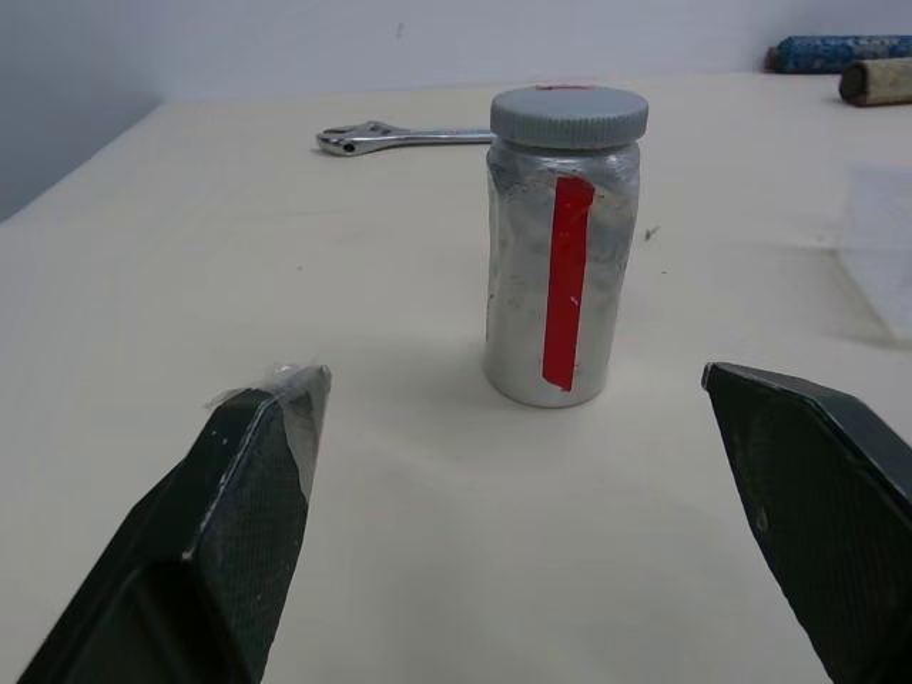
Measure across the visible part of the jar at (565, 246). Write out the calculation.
Actual size ≈ 4.6 cm
Opposite edges: (491, 241), (629, 251)
Size in the image = √((629 - 491)² + (251 - 241)²) = 138 px
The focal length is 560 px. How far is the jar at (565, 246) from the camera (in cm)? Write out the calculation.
Depth = focal length × actual size / size in the image = 560 × 4.6 / 138 = 18.7 cm
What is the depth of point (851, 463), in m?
0.064
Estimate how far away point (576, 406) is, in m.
0.207
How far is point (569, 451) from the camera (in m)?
0.189
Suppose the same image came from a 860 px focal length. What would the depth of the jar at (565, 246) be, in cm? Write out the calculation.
Depth = focal length × actual size / size in the image = 860 × 4.6 / 138 = 28.7 cm
